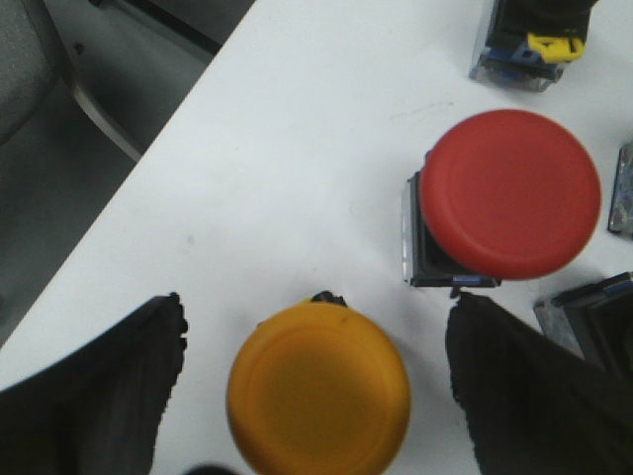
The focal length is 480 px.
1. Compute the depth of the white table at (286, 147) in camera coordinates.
7.4 inches
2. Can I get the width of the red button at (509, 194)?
1.5 inches
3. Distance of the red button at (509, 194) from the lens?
4.1 inches
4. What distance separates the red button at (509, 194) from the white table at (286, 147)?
4.0 inches
